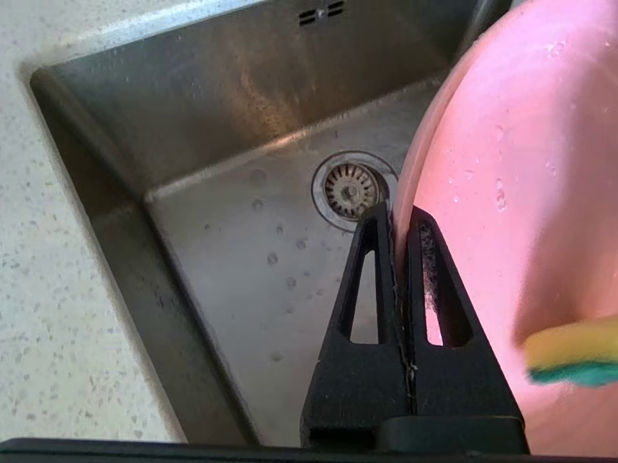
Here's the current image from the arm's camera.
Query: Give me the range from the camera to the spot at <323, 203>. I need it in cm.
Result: 51.3 cm.
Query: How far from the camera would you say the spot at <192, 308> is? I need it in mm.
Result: 455 mm.
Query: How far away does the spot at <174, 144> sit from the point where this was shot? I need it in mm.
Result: 455 mm.
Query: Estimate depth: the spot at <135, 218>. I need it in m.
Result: 0.435 m.
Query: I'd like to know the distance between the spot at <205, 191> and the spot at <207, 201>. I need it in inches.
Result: 0.5 in.
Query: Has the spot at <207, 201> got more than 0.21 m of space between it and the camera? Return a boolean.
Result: True
